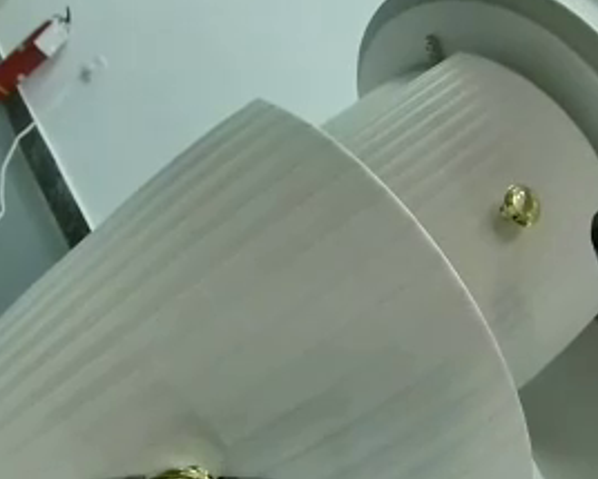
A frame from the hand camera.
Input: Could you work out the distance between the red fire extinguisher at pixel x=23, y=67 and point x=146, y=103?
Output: 618 millimeters
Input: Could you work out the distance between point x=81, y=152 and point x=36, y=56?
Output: 533 millimeters
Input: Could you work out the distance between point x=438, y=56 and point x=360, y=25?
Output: 822 millimeters
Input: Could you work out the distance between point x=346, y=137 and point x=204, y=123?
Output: 770 millimeters
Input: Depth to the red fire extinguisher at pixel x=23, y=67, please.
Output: 1010 millimeters
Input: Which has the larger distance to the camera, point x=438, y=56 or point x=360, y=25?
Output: point x=360, y=25
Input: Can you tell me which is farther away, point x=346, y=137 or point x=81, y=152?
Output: point x=81, y=152
